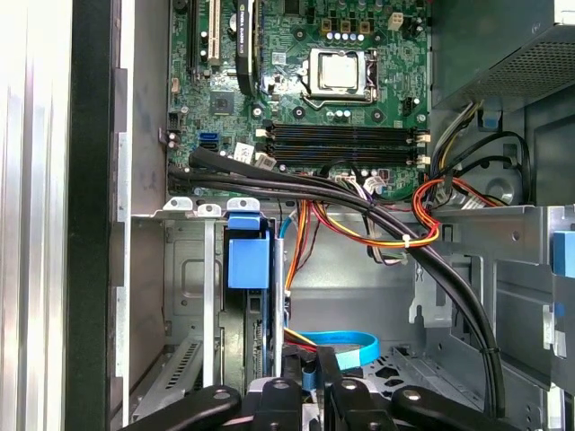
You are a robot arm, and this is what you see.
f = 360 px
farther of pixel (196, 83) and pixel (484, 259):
Pixel (196, 83).
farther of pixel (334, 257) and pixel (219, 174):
Pixel (334, 257).
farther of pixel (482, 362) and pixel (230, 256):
Pixel (482, 362).
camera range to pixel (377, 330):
14 in.
